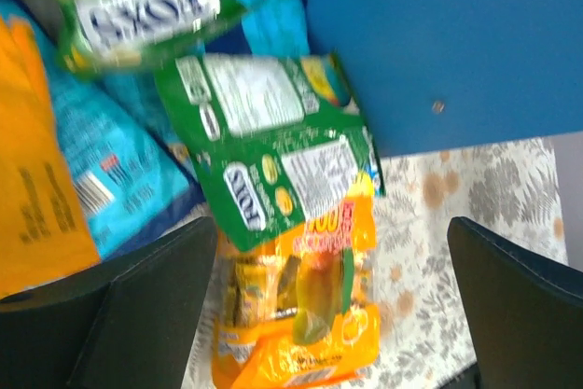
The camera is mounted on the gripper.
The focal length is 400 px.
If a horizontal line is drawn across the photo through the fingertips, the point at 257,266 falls below it.
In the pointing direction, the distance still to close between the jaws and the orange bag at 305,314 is 2.5 centimetres.
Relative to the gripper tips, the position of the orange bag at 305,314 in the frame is lower.
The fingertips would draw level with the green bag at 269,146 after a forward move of 10.5 centimetres.
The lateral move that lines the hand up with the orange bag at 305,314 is 2.3 centimetres to the left.
